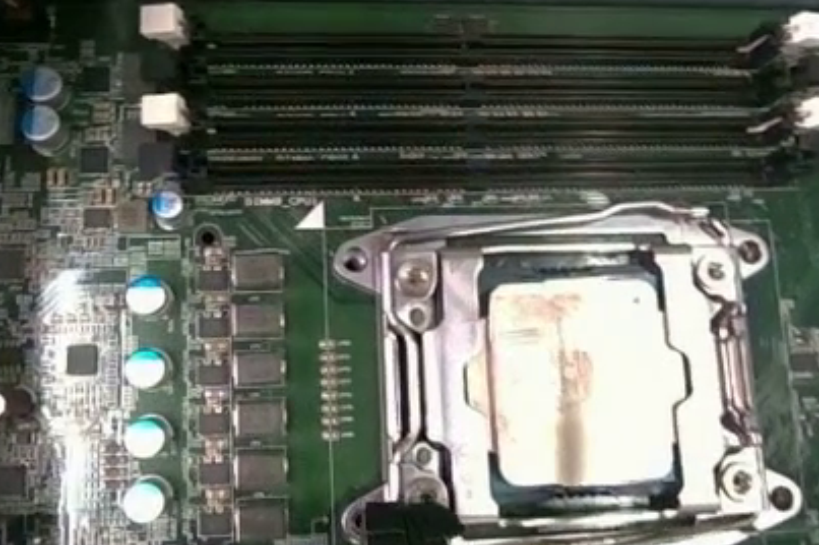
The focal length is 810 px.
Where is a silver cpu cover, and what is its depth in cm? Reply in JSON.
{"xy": [570, 369], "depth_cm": 17.3}
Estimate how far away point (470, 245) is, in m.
0.180
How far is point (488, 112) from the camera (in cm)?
18.9
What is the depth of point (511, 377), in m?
0.172
